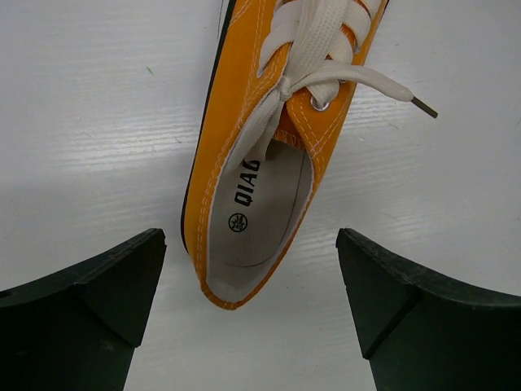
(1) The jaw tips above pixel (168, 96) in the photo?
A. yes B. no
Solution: B.
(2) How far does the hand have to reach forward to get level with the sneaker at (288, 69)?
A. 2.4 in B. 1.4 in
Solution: B.
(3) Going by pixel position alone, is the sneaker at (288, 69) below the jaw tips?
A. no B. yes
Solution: A.
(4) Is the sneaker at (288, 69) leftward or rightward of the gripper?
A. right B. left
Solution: A.
